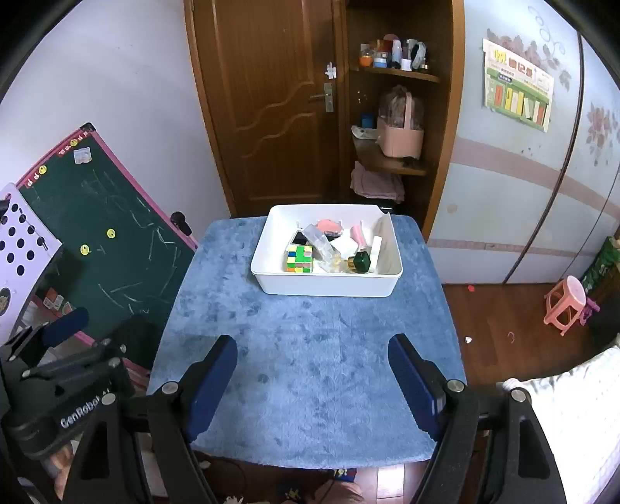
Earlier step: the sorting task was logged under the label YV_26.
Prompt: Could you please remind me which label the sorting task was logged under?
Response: YV_26

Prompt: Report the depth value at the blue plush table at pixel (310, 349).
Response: about 43.1 cm

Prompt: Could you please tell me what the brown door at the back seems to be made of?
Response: Wood

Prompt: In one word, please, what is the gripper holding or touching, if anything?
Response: Nothing

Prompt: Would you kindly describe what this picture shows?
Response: A white bin of small items, including a colourful puzzle cube, sits on a blue-covered table in a room with a brown door, shelves, a green chalkboard and black robot grippers in the foreground.

